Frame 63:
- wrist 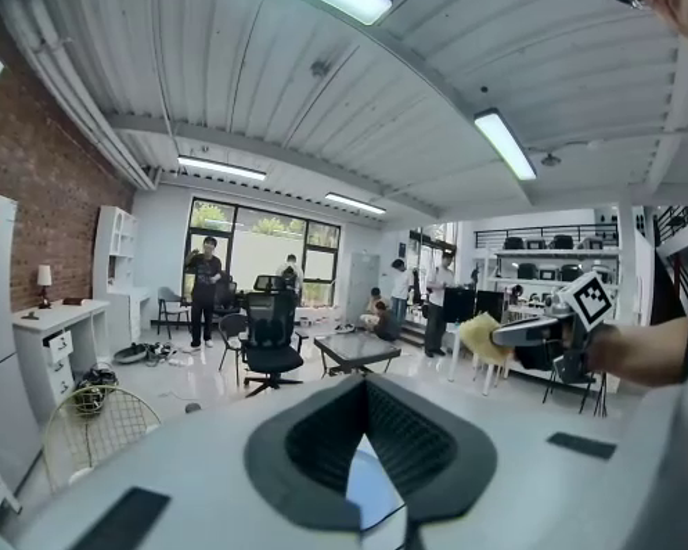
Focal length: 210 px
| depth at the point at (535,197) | 2.7 m. |
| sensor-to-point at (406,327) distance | 4.5 m. |
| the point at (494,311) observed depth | 2.2 m. |
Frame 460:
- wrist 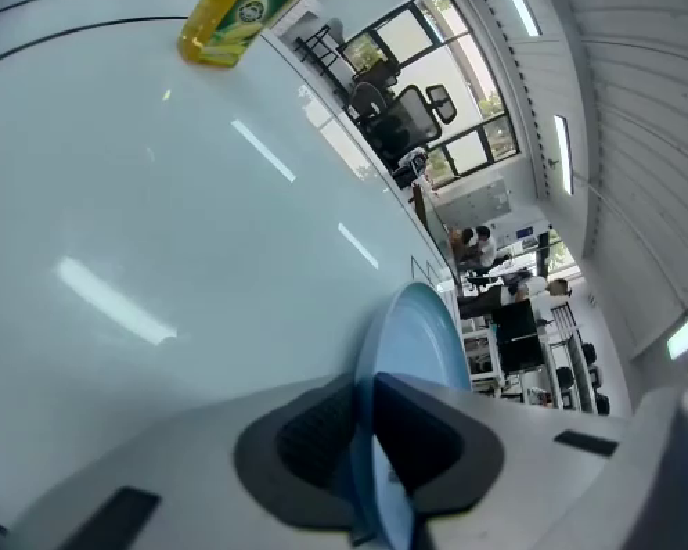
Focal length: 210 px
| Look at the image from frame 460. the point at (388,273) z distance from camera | 0.2 m. |
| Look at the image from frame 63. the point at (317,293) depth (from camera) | 5.3 m. |
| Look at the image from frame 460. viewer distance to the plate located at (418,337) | 0.2 m. |
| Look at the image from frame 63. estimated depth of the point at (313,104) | 1.7 m. |
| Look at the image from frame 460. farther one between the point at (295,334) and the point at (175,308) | The point at (295,334). |
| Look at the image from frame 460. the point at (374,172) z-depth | 0.3 m. |
